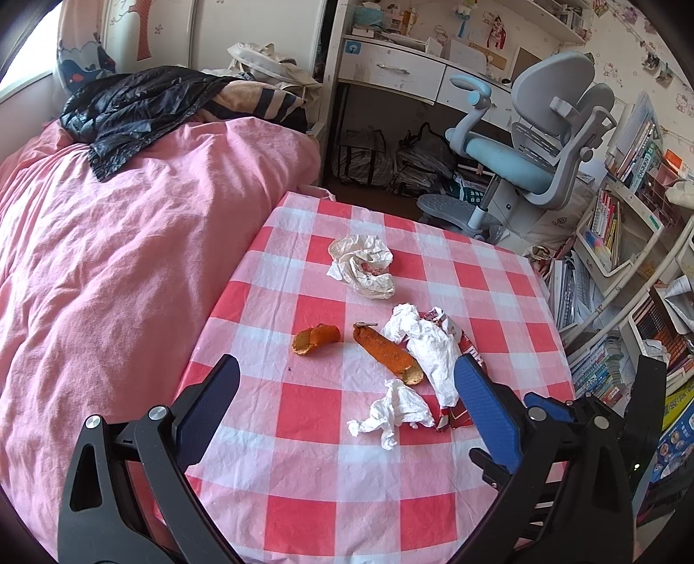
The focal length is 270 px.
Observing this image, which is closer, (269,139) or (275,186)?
(275,186)

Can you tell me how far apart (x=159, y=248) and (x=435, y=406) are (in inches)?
13.52

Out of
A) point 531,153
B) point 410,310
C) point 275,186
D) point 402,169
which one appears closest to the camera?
point 410,310

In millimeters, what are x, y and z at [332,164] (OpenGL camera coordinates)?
(-63, 609, -1292)

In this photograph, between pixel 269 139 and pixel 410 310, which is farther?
pixel 269 139

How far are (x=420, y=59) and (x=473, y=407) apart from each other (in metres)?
1.137

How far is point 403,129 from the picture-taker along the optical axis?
1377 mm

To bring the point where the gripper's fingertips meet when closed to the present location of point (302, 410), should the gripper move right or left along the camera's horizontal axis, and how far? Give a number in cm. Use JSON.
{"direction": "left", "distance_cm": 3.8}

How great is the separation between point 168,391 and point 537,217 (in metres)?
1.122

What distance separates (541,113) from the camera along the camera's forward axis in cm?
45.0

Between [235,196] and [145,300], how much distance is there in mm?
208

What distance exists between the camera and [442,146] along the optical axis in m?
1.373

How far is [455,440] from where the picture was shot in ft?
0.707

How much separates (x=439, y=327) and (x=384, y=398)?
0.093 m

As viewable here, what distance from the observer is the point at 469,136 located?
0.661 meters

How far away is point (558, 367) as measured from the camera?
0.288m

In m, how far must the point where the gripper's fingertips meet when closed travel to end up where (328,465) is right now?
0.133

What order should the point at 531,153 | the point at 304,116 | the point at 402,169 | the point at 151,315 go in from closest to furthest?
1. the point at 151,315
2. the point at 531,153
3. the point at 304,116
4. the point at 402,169

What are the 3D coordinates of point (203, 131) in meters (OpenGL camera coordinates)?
(-0.286, 0.304, -0.422)

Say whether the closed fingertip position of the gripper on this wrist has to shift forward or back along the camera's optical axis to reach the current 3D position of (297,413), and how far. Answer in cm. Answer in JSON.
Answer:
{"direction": "forward", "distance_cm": 8.5}

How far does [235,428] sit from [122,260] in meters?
0.210

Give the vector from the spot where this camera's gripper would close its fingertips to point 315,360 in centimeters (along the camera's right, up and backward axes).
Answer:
(-2.9, -4.2, -12.4)

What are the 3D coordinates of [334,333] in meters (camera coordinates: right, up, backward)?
(-0.011, -0.052, -0.265)

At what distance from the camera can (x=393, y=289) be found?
31.1 cm

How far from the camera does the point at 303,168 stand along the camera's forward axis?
0.527 meters

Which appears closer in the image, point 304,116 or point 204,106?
point 204,106

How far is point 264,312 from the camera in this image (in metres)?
0.279
